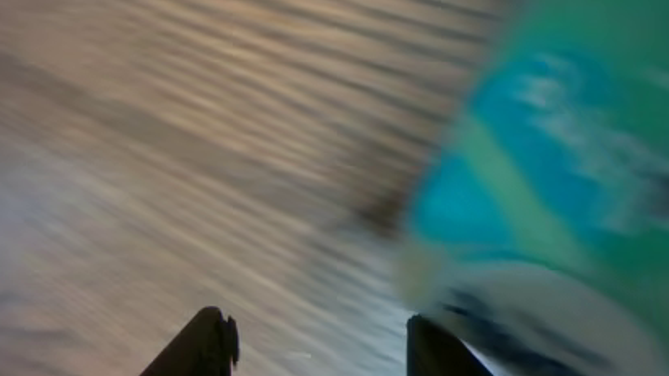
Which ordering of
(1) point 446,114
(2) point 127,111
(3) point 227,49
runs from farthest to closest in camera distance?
(2) point 127,111 > (3) point 227,49 > (1) point 446,114

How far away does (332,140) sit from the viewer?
4.60 inches

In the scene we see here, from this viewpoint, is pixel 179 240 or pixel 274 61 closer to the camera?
pixel 274 61

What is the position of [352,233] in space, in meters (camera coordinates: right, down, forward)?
(0.004, 0.010, 0.121)

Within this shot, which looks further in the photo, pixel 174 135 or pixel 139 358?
pixel 139 358

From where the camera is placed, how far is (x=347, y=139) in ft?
0.377

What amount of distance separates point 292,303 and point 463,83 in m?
0.070

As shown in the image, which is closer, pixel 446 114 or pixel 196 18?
pixel 446 114

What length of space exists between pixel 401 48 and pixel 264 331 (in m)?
0.082

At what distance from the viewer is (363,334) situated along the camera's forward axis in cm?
12.7

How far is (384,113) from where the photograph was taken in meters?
0.109

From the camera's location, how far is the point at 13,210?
187mm

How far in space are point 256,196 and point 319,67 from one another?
3.7 cm

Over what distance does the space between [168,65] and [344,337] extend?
0.081 meters

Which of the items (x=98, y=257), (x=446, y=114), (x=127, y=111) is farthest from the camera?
(x=98, y=257)

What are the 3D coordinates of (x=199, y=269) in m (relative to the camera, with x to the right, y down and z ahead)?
(-0.037, 0.022, 0.148)

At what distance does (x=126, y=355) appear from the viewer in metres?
0.176

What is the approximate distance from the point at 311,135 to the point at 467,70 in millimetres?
38

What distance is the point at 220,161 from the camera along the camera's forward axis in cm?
13.4

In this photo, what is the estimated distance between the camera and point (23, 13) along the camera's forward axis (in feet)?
0.515

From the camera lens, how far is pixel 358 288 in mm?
124

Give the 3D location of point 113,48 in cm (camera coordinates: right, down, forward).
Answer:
(-6.1, -3.9, 14.2)

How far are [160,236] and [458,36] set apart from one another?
10.1 centimetres
